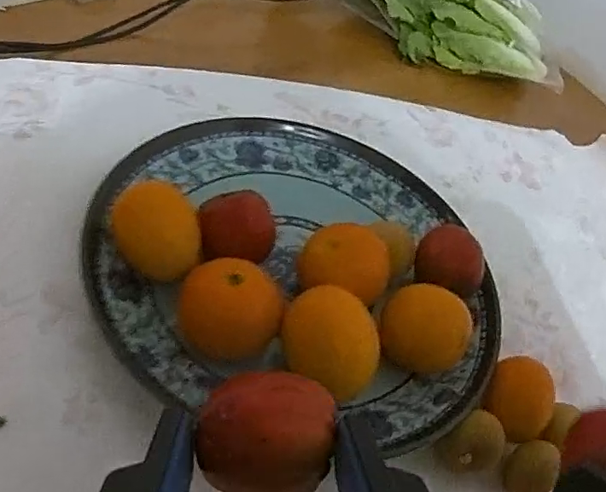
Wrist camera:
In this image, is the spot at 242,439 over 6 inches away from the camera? no
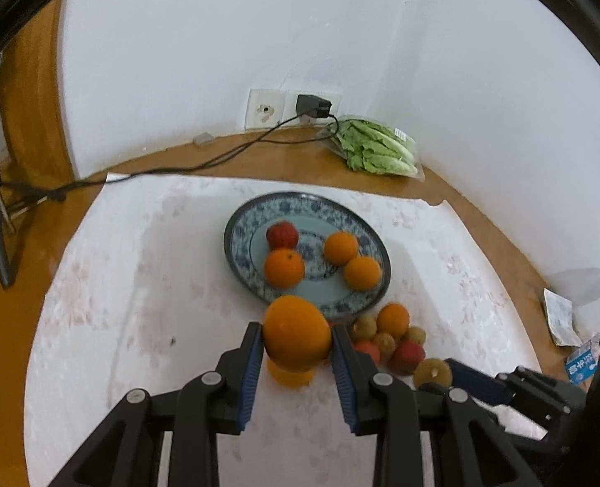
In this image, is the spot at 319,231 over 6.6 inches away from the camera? yes
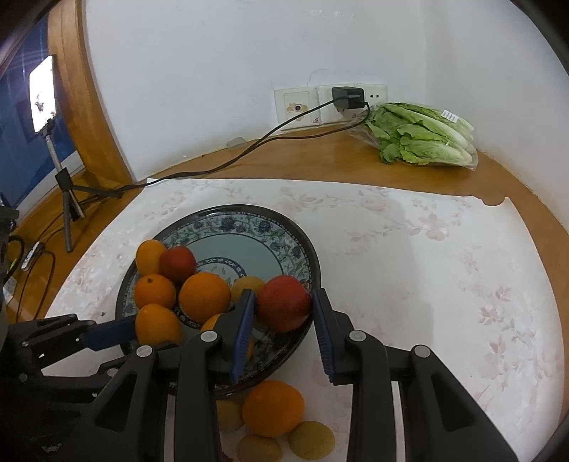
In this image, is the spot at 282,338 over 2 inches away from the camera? yes
